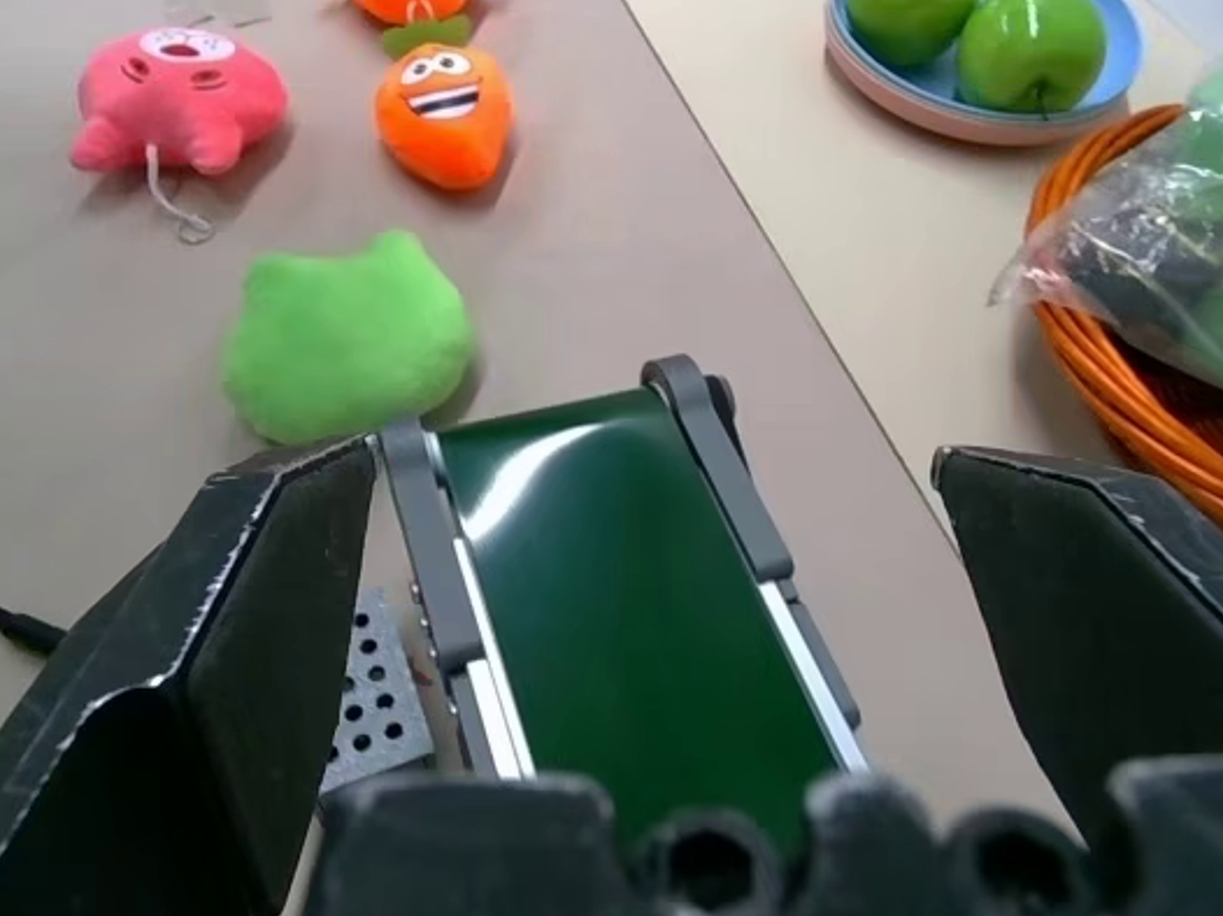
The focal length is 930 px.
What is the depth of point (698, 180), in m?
0.492
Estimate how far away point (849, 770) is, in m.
0.243
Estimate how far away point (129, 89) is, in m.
0.426
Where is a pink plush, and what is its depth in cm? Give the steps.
Pixel: (191, 94)
Endpoints: (79, 98), (283, 103)
Apparent span = √((283 − 79)² + (103 − 98)²) = 204 px
Physical span ≈ 9.2 cm
Depth = focal length × physical span ÷ apparent span = 930 × 9.2 ÷ 204 = 41.9 cm
